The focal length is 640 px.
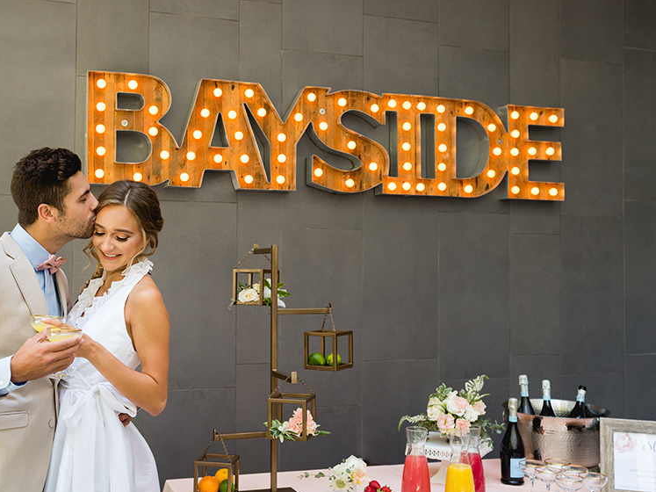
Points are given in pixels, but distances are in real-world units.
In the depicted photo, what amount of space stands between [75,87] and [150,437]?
1560 mm

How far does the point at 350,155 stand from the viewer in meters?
3.08

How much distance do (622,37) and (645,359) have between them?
1.79 m

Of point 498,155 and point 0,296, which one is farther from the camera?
point 498,155

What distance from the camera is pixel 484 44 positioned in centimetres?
343

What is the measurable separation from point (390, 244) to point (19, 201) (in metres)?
1.88

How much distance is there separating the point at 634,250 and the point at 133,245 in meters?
2.88

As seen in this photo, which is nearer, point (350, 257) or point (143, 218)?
point (143, 218)

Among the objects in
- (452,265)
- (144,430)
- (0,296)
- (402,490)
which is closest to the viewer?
(0,296)

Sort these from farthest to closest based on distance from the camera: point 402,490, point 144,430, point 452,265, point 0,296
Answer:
1. point 452,265
2. point 144,430
3. point 402,490
4. point 0,296

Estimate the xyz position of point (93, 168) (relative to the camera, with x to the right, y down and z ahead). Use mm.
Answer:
(-991, -329, 2671)

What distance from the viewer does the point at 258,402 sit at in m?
2.94

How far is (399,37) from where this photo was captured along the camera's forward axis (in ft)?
10.7

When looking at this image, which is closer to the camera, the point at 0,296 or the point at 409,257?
the point at 0,296

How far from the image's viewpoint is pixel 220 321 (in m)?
2.90

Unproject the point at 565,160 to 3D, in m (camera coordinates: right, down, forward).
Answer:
(1.28, -0.46, 3.55)

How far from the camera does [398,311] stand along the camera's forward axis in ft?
10.4

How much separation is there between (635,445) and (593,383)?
4.60 feet

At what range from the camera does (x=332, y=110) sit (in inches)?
121

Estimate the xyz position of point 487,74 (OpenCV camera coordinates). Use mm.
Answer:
(832, -897, 3425)

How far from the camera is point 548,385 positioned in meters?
2.30

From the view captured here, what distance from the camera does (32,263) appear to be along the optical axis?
5.58 ft

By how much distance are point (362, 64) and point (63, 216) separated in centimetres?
190
